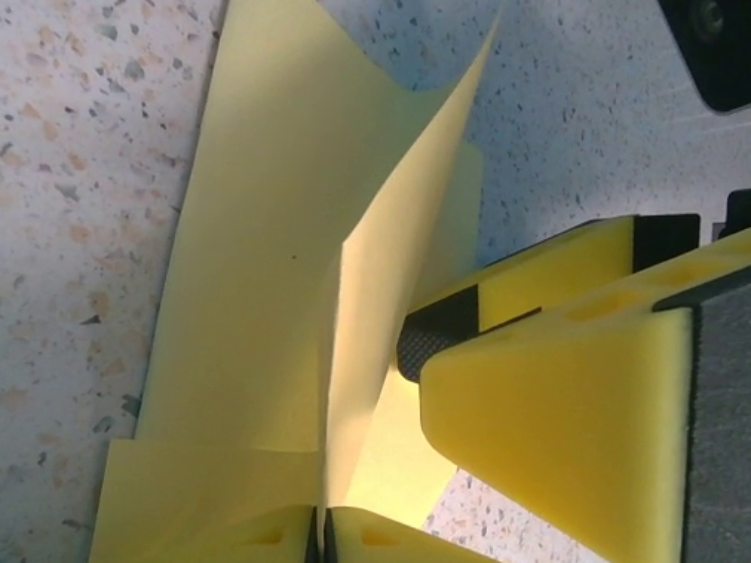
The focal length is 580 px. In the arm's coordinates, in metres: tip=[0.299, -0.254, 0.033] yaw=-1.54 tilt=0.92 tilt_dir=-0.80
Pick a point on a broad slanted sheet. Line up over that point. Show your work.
Broad slanted sheet: pixel (322, 180)
Going straight down, the gripper lands at: (237, 509)
Error right in the image ≈ 0.021 m
Error up in the image ≈ 0.068 m
Image right, in the arm's axes = (cos(yaw), sin(yaw)) = (cos(-1.54), sin(-1.54)) = (0.031, -1.000)
Image up, in the arm's axes = (-sin(yaw), cos(yaw)) = (1.000, 0.031)
Move = error right × image right + error up × image up = 0.021 × (0.031, -1.000) + 0.068 × (1.000, 0.031) = (0.069, -0.019) m
Target = tip + move = (0.299, -0.254) + (0.069, -0.019) = (0.368, -0.273) m
Length of the move = √(0.069² + (-0.019)²) = 0.072 m
Lined up before the move (within 0.02 m)? 0.072 ≥ 0.02, so no
